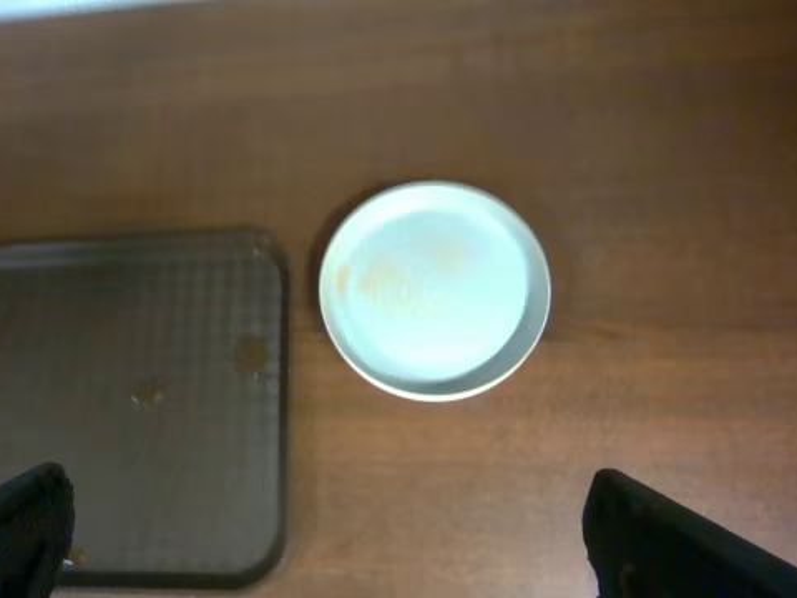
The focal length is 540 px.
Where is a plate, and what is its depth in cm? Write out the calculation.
Pixel: (435, 289)
Endpoints: (317, 291), (552, 291)
Span in the image = 552 - 317 = 235 px
True span ≈ 19.7 cm
Depth = focal length × true span / span in the image = 540 × 19.7 / 235 = 45.3 cm
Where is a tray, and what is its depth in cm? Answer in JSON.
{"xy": [63, 399], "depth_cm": 48.1}
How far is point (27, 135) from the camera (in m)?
0.591
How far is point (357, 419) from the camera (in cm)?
44.7
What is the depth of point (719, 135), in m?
0.495
